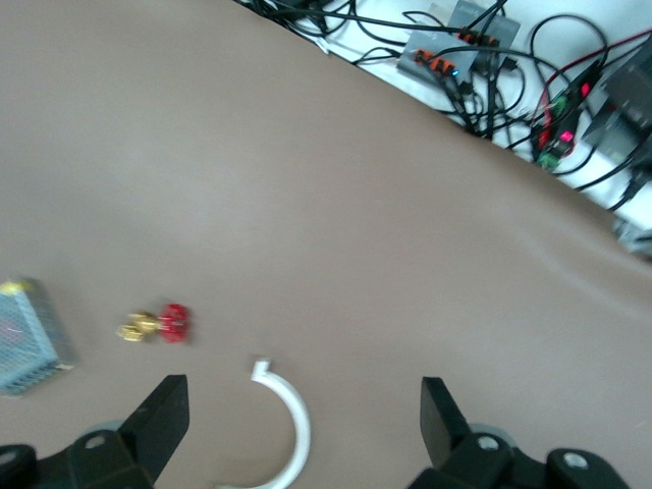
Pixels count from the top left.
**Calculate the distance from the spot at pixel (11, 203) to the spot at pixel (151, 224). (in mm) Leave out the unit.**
197

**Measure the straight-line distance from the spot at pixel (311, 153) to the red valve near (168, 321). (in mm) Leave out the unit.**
291

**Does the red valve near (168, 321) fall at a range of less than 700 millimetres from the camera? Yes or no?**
yes

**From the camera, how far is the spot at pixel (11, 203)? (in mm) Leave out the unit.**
544

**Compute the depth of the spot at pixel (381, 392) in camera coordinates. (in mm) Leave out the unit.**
534

